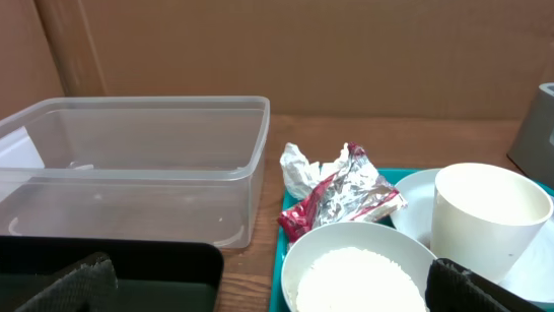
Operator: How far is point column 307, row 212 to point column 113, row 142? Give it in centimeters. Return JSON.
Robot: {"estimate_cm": 31.1}
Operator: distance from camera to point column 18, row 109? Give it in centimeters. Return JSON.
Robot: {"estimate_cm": 61.0}
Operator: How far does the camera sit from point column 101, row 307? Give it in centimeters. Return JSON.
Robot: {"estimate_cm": 8.8}
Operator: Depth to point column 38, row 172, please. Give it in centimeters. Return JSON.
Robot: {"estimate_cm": 28.7}
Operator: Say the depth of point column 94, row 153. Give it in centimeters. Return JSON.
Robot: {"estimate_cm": 47.0}
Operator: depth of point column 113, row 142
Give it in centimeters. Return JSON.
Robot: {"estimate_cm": 46.1}
